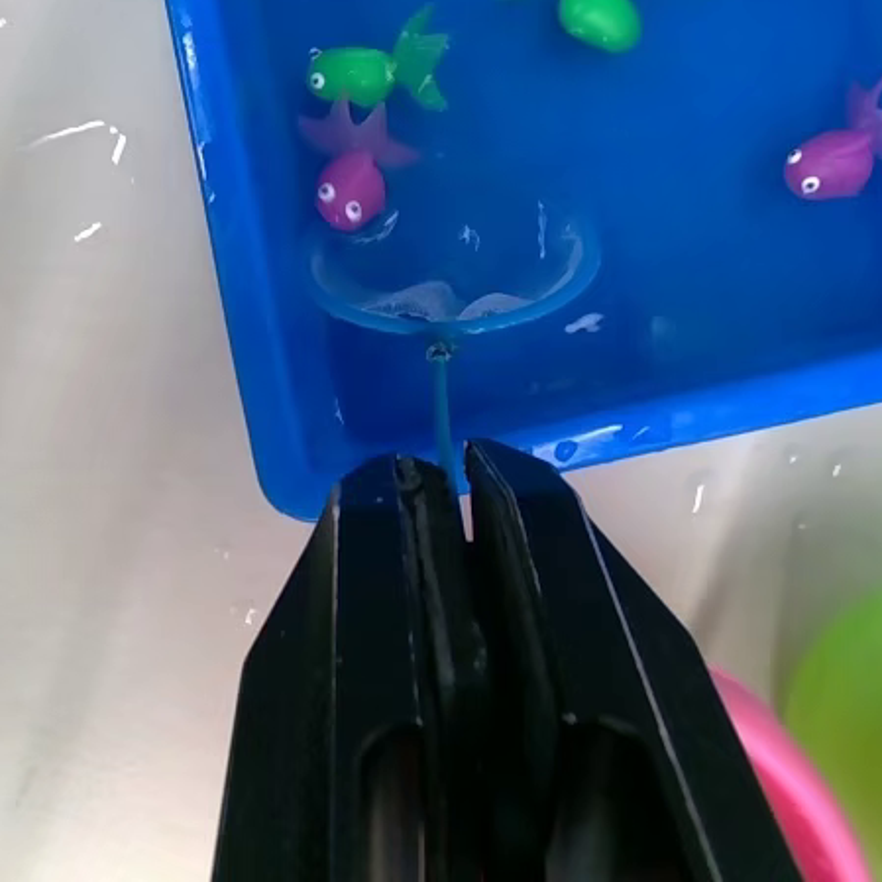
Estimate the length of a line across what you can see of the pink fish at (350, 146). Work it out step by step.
Real size ~ 3.0 cm
Opposite edges: (333, 107), (380, 211)
Apparent size = sqrt((380 - 333)**2 + (211 - 107)**2) = 114 px
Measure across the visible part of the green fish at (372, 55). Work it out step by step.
Real size ~ 3.4 cm
Opposite edges: (317, 54), (441, 58)
Apparent size = sqrt((441 - 317)**2 + (58 - 54)**2) = 124 px
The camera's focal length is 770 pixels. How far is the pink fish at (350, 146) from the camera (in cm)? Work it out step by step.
Depth = focal length * real size / apparent size = 770 * 3.0 / 114 = 20.3 cm
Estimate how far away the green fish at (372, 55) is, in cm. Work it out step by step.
Depth = focal length * real size / apparent size = 770 * 3.4 / 124 = 21.1 cm
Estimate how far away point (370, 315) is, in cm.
17.0
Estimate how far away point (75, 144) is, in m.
0.237
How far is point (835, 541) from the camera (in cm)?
21.9
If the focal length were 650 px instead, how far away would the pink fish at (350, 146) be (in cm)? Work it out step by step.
Depth = focal length * real size / apparent size = 650 * 3.0 / 114 = 17.1 cm
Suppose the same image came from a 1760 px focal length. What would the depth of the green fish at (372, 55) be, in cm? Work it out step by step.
Depth = focal length * real size / apparent size = 1760 * 3.4 / 124 = 48.3 cm
